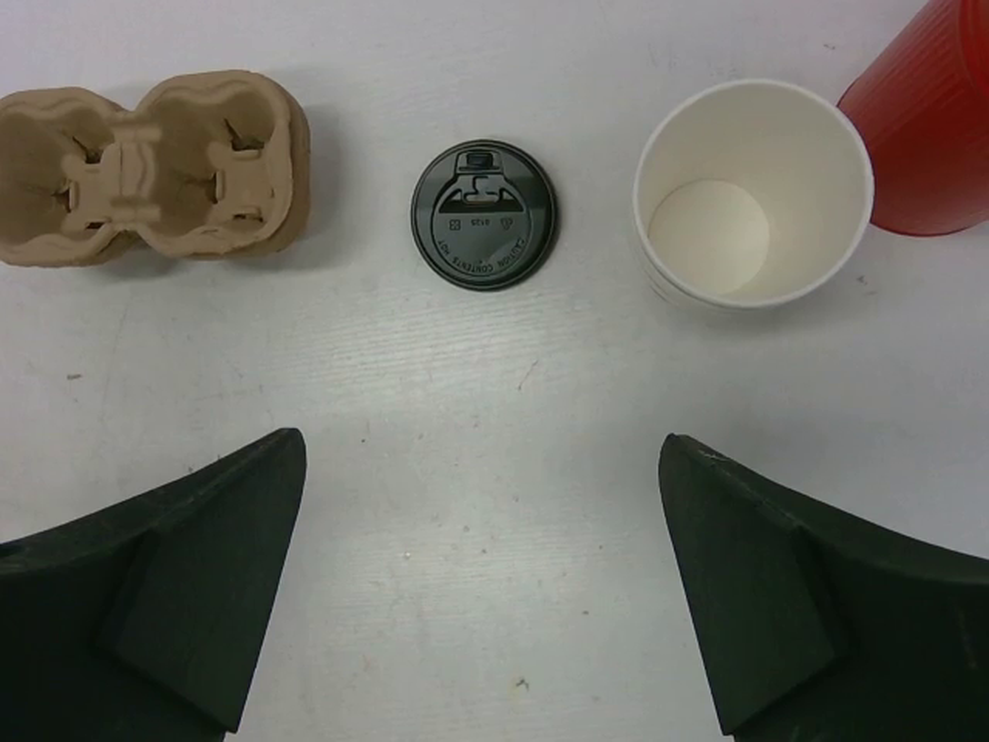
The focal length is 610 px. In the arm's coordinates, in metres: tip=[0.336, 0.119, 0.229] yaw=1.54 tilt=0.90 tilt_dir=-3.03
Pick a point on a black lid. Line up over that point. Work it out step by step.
Black lid: pixel (482, 201)
Spot straight below the gripper: (552, 406)
Offset right in the picture: about -0.040 m
Offset up in the picture: about 0.122 m
Picture right, in the arm's axes = (cos(yaw), sin(yaw)) = (cos(1.54), sin(1.54)) = (0.031, 1.000)
Picture up, in the arm's axes = (-sin(yaw), cos(yaw)) = (-1.000, 0.031)
Move = offset right * picture right + offset up * picture up = -0.040 * (0.031, 1.000) + 0.122 * (-1.000, 0.031) = (-0.123, -0.036) m
Goal = tip + move = (0.336, 0.119) + (-0.123, -0.036) = (0.213, 0.083) m
Length of the move = sqrt((-0.123)^2 + (-0.036)^2) = 0.128 m
Lined up already (within 0.02 m)? 0.128 >= 0.02, so no
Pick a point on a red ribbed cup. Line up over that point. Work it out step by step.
Red ribbed cup: pixel (918, 104)
Spot straight below the gripper: (552, 406)
Offset right in the picture: about 0.162 m
Offset up in the picture: about 0.132 m
Picture right, in the arm's axes = (cos(yaw), sin(yaw)) = (cos(1.54), sin(1.54)) = (0.031, 1.000)
Picture up, in the arm's axes = (-sin(yaw), cos(yaw)) = (-1.000, 0.031)
Move = offset right * picture right + offset up * picture up = 0.162 * (0.031, 1.000) + 0.132 * (-1.000, 0.031) = (-0.127, 0.166) m
Goal = tip + move = (0.336, 0.119) + (-0.127, 0.166) = (0.209, 0.285) m
Length of the move = sqrt((-0.127)^2 + 0.166^2) = 0.209 m
Lined up already (within 0.02 m)? 0.209 >= 0.02, so no
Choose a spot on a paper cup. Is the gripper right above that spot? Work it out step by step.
Paper cup: pixel (753, 178)
Spot straight below the gripper: (552, 406)
Offset right in the picture: about 0.104 m
Offset up in the picture: about 0.116 m
Picture right, in the arm's axes = (cos(yaw), sin(yaw)) = (cos(1.54), sin(1.54)) = (0.031, 1.000)
Picture up, in the arm's axes = (-sin(yaw), cos(yaw)) = (-1.000, 0.031)
Move = offset right * picture right + offset up * picture up = 0.104 * (0.031, 1.000) + 0.116 * (-1.000, 0.031) = (-0.113, 0.108) m
Goal = tip + move = (0.336, 0.119) + (-0.113, 0.108) = (0.223, 0.227) m
Length of the move = sqrt((-0.113)^2 + 0.108^2) = 0.156 m
Lined up (within 0.02 m)? 0.156 >= 0.02, so no
